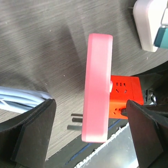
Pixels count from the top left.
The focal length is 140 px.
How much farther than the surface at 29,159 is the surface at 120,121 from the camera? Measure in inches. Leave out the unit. 13.4
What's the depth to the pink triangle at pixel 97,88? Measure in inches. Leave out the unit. 6.3
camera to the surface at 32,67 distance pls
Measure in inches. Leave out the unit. 8.3
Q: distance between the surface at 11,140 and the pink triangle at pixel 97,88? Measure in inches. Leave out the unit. 4.2
